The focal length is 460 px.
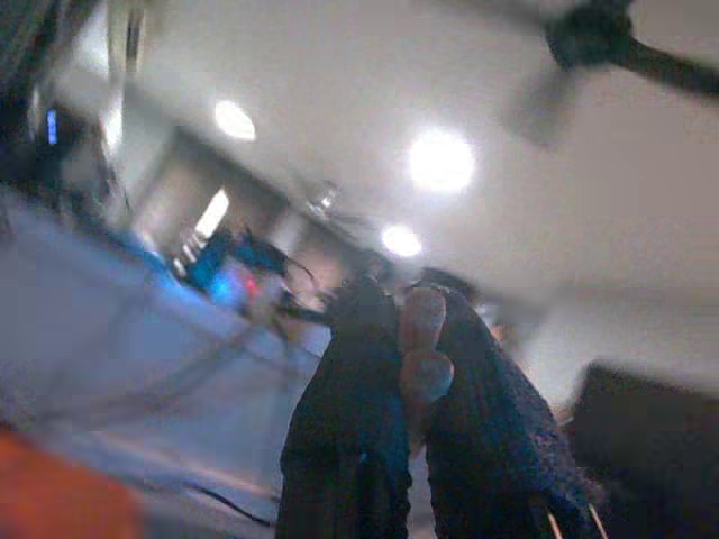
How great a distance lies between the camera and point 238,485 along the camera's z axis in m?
0.578

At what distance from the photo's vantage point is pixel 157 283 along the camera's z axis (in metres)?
0.506

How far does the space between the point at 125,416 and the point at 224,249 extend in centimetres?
23.2

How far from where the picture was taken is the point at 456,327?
0.079m

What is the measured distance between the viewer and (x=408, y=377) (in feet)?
0.235

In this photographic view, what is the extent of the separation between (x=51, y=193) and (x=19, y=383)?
20.0 cm

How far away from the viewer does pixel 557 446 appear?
0.062 m

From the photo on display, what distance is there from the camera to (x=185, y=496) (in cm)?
54.2

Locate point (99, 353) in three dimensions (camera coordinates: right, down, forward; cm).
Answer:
(-28.3, 8.9, 48.6)

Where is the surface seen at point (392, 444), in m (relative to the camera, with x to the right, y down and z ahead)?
(0.004, 0.025, 0.064)

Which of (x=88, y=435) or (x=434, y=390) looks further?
(x=88, y=435)

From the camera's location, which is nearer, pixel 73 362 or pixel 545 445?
pixel 545 445

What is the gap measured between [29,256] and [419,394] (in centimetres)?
51.7

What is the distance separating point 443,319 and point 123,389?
0.518 m

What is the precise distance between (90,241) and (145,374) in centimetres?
15.8

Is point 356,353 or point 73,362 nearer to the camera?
point 356,353

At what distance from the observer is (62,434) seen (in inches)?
18.84

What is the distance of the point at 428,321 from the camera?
79mm

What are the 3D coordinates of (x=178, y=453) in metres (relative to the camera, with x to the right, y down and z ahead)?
(-0.222, 0.220, 0.544)

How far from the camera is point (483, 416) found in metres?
0.064

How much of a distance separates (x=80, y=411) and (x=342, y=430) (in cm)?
53.3
